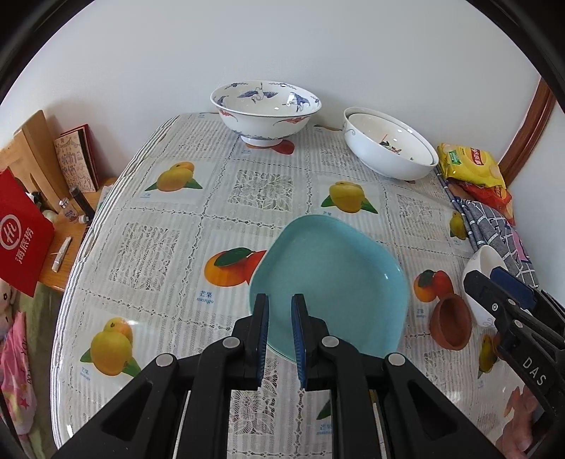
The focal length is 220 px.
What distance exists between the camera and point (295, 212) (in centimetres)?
26.6

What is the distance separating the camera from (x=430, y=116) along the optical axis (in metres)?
0.361

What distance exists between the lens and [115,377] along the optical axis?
0.451ft

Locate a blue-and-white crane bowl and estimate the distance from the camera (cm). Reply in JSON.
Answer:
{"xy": [265, 109], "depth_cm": 36.4}

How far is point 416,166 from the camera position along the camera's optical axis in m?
0.273

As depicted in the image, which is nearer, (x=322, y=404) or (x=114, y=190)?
(x=322, y=404)

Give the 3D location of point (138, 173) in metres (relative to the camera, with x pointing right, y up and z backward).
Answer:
(-0.222, 0.114, -0.279)

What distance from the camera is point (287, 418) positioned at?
147mm

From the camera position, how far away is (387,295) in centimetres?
19.8

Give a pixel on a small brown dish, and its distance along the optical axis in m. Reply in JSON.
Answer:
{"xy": [450, 326], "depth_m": 0.192}

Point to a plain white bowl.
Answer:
(482, 261)

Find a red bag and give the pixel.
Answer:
[21, 232]

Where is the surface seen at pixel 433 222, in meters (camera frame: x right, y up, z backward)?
(0.261, 0.039, -0.300)

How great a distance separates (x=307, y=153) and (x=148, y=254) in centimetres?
28.9

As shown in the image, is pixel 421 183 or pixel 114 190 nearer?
pixel 114 190

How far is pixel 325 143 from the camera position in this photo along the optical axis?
37.2 cm

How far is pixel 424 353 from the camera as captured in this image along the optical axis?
187mm

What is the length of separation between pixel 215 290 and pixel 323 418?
0.536ft

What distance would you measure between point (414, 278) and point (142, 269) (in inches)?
12.80

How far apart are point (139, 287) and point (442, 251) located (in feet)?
1.345

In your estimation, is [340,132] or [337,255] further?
[340,132]

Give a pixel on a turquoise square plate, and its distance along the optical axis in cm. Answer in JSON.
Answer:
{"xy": [338, 278], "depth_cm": 20.7}
